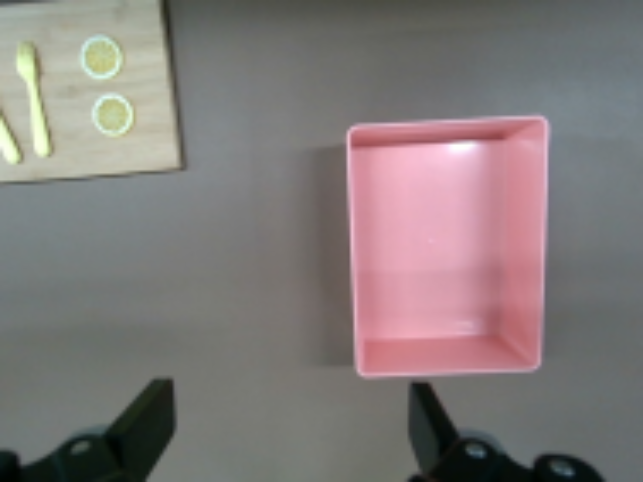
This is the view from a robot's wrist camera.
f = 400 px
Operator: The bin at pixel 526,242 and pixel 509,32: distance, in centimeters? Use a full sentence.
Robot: As the crow flies, the bin at pixel 526,242 to pixel 509,32 is 29.2 cm.
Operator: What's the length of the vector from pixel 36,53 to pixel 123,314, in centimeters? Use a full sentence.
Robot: The vector from pixel 36,53 to pixel 123,314 has a length of 40.1 cm.
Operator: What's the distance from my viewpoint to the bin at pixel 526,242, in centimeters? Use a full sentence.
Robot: The camera depth at the bin at pixel 526,242 is 53.2 cm.
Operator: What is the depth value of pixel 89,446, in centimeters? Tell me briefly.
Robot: The distance from the camera to pixel 89,446 is 10.4 cm.
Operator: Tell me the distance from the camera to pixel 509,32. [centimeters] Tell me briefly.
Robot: The camera is separated from pixel 509,32 by 54.8 cm.
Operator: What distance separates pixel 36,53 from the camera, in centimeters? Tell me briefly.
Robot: The image puts pixel 36,53 at a depth of 56.5 cm.
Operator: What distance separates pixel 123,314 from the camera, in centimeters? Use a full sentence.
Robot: From where the picture was taken, pixel 123,314 is about 62.9 cm away.
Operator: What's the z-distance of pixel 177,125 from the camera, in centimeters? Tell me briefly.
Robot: The image puts pixel 177,125 at a depth of 58.2 cm.
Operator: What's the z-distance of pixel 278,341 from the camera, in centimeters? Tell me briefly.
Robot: The distance from the camera to pixel 278,341 is 62.6 cm.
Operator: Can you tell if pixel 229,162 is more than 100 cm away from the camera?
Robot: no
